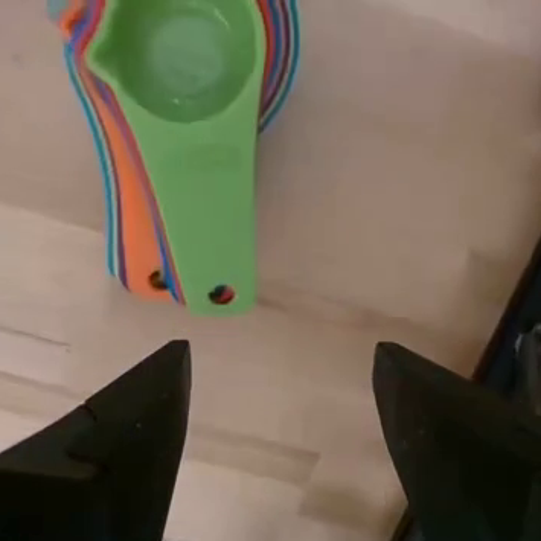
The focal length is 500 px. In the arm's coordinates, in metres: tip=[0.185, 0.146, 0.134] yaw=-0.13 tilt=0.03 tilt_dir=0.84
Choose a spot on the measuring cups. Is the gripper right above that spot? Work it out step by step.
Measuring cups: pixel (183, 124)
Spot straight below the gripper: (258, 211)
Gap right in the picture ≈ -0.029 m
Gap up in the picture ≈ 0.046 m
Picture right, in the arm's axes = (cos(yaw), sin(yaw)) = (cos(-0.13), sin(-0.13)) = (0.992, -0.130)
Picture up, in the arm's axes = (-sin(yaw), cos(yaw)) = (0.130, 0.992)
Move = gap right * picture right + gap up * picture up = -0.029 * (0.992, -0.130) + 0.046 * (0.130, 0.992) = (-0.023, 0.049) m
New position = tip + move = (0.185, 0.146) + (-0.023, 0.049) = (0.162, 0.195) m
Length of the move = sqrt((-0.023)^2 + 0.049^2) = 0.054 m
Lined up (within 0.02 m)? 0.054 >= 0.02, so no
